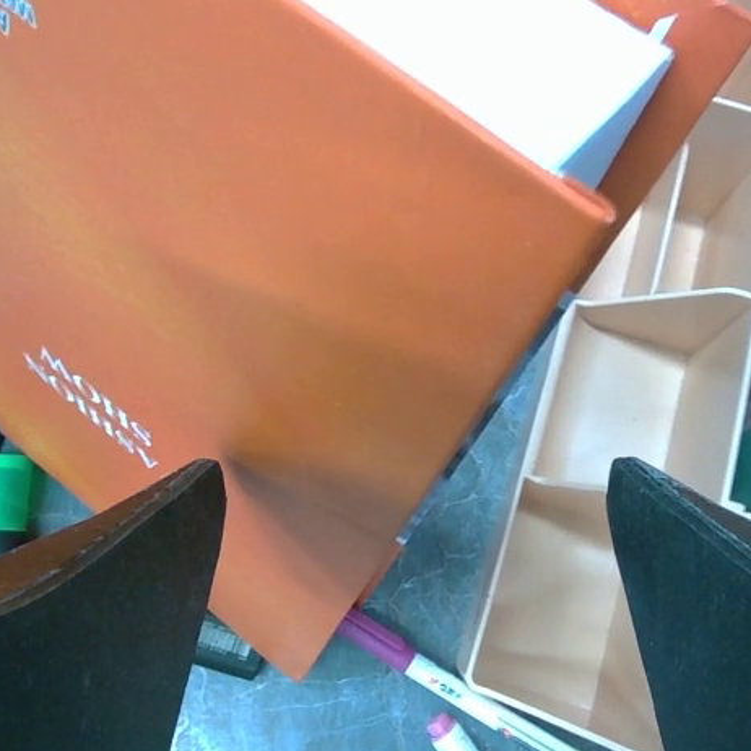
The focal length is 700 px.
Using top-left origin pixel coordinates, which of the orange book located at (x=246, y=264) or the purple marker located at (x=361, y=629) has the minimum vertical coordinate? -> The orange book
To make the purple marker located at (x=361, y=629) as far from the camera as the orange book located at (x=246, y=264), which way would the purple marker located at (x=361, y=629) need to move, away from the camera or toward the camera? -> Toward the camera
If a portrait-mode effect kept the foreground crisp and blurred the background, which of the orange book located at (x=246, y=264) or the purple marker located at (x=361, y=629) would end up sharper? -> The orange book
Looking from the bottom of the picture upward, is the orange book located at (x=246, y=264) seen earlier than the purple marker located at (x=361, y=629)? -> No
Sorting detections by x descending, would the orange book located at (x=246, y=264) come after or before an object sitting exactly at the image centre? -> After
